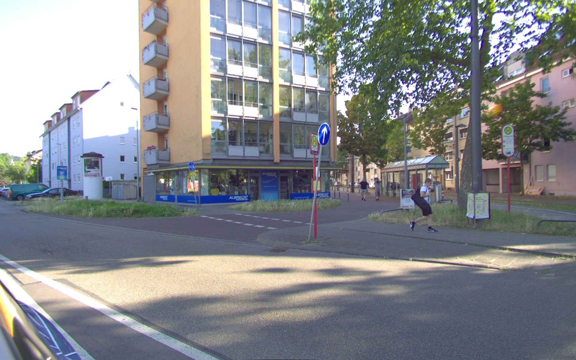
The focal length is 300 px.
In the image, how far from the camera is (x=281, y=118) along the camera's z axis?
22384 mm

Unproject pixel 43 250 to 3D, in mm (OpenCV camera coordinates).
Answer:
(-5921, 1711, 7400)

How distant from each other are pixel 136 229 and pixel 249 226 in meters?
4.20

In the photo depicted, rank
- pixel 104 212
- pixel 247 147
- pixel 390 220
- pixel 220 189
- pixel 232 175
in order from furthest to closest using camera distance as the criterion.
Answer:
pixel 232 175 → pixel 220 189 → pixel 247 147 → pixel 104 212 → pixel 390 220

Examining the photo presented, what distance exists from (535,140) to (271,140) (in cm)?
2705

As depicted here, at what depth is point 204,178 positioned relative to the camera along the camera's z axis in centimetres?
2113

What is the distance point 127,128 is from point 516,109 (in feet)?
164

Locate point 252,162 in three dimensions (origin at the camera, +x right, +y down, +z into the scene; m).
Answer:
(-2.22, -1.14, 21.45)

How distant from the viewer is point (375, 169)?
74.9 metres

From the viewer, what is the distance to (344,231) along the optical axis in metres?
10.3

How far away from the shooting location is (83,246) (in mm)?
8032

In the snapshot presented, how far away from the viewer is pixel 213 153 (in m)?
20.1

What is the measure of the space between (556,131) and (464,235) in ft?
81.3

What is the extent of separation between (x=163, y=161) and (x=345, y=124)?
1893cm

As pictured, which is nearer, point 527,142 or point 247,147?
point 247,147

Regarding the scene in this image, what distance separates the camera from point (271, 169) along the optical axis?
22254 millimetres

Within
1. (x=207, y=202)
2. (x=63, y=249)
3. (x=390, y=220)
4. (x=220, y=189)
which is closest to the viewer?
(x=63, y=249)

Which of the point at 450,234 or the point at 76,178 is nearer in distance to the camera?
the point at 450,234

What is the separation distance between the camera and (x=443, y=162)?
20.4 metres

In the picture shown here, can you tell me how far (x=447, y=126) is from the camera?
44641 millimetres

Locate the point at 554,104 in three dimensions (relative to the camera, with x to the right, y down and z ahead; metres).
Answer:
(25.12, -6.70, 27.72)

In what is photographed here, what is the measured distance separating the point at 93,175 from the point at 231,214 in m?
15.5

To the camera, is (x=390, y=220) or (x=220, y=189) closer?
(x=390, y=220)
